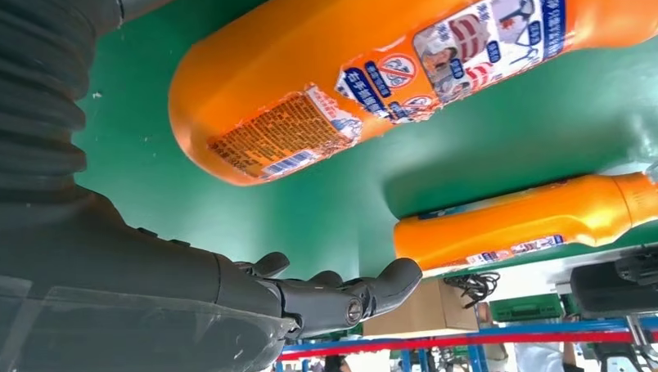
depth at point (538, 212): 353 millimetres
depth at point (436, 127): 283 millimetres
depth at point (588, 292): 753 millimetres
